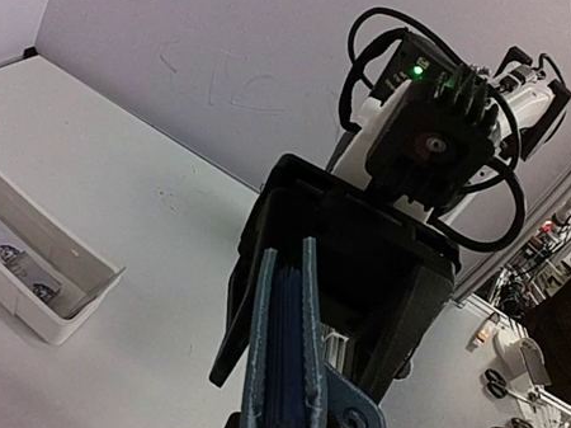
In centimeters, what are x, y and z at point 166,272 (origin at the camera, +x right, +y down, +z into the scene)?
(-15.4, 7.6, 54.7)

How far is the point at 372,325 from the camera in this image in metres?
0.20

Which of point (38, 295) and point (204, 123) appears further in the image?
point (204, 123)

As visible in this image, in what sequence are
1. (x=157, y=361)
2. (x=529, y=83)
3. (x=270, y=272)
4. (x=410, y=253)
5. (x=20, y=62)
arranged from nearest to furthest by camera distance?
(x=270, y=272)
(x=410, y=253)
(x=529, y=83)
(x=157, y=361)
(x=20, y=62)

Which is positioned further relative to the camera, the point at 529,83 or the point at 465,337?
the point at 465,337

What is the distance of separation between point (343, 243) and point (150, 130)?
661 millimetres

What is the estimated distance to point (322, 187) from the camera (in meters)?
0.22

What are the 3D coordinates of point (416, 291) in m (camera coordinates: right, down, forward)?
(0.057, 0.034, 0.180)

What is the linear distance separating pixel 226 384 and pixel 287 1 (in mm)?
588

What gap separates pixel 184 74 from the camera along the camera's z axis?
2.489ft

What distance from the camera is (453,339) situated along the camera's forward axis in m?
0.77

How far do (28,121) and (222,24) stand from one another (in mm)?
368

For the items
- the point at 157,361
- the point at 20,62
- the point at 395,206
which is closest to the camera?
the point at 395,206

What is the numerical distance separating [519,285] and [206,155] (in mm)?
2490

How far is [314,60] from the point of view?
0.71 metres

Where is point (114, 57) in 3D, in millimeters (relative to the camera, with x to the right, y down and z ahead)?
(-331, -303, 761)

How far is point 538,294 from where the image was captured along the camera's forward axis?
244.2 cm

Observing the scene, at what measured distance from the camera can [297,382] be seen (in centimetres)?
7.8

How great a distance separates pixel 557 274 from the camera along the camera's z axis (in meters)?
2.45

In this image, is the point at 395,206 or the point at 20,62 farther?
the point at 20,62

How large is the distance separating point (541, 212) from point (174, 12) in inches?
31.05

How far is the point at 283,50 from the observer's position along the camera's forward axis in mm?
711

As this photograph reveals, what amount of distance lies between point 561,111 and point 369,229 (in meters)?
0.38
